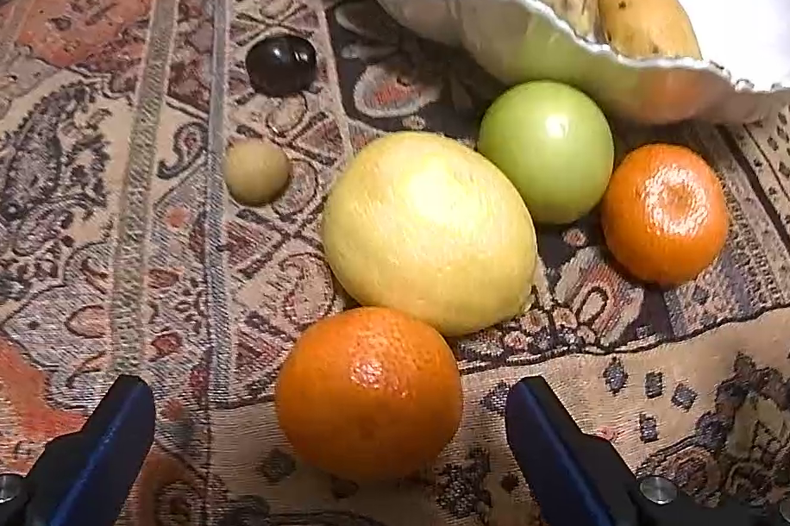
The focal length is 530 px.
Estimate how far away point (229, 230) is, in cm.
18.3
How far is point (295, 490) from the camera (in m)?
0.136
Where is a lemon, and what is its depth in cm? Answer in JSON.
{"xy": [429, 234], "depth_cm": 12.8}
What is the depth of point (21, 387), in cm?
15.1
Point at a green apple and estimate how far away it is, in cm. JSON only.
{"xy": [545, 151], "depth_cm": 15.4}
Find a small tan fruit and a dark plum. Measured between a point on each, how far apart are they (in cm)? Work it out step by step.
Small tan fruit: pixel (257, 171), depth ≈ 17.9 cm
Dark plum: pixel (282, 65), depth ≈ 20.8 cm
Difference across the image ≈ 4.8 cm
Depth difference = 20.8 - 17.9 = 2.9 cm
Straight-line distance = √(difference across the image² + depth difference²) = √(4.8² + 2.9²) = 5.6 cm
